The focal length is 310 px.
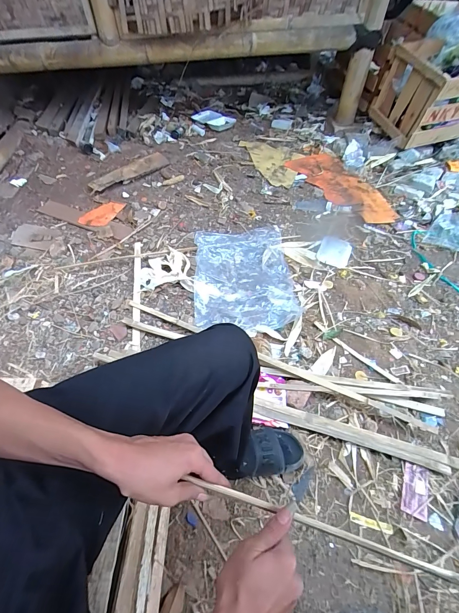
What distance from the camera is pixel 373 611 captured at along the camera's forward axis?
60.4cm

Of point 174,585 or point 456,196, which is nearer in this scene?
point 174,585

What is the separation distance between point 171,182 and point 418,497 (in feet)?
5.101

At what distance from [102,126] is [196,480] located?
1.986 m

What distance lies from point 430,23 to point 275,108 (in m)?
0.881

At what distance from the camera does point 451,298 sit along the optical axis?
1.095 meters

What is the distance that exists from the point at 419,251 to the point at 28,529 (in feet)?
4.729

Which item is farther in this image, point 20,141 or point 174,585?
point 20,141

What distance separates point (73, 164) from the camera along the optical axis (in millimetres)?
1624

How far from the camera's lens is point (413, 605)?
0.611m

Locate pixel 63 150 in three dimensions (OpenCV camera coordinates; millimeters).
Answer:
(-907, -850, 1671)

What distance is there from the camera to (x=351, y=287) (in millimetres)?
1122

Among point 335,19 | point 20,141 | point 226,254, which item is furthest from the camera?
point 20,141

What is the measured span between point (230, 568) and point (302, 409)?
0.548 metres

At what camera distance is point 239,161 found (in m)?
1.662

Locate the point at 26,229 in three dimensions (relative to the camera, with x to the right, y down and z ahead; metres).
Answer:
(-0.883, -0.335, 1.329)

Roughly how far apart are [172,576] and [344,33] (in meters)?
2.118

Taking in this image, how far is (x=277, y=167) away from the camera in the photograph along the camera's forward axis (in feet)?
5.313

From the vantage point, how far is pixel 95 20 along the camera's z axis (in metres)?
1.376

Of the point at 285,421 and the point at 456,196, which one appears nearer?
the point at 285,421

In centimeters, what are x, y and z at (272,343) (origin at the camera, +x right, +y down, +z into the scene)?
(13.6, 11.7, 97.7)

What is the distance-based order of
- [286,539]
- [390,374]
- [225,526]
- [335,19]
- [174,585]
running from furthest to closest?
[335,19]
[390,374]
[225,526]
[174,585]
[286,539]

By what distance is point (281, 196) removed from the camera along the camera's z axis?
1500 millimetres
